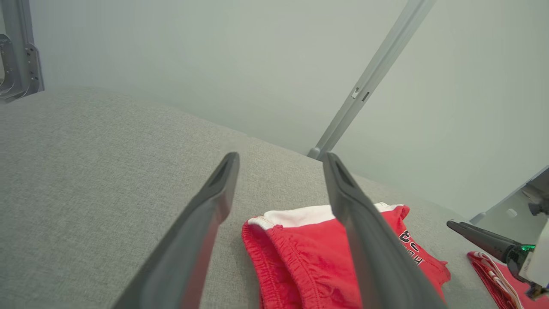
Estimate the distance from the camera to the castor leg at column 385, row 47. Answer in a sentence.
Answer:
I can't find the castor leg in this picture.
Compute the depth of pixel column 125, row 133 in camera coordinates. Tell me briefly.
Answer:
Estimated at 30.2 cm.
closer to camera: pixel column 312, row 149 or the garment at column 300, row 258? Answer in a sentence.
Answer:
That would be the garment at column 300, row 258.
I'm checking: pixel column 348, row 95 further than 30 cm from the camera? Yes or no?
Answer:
Yes
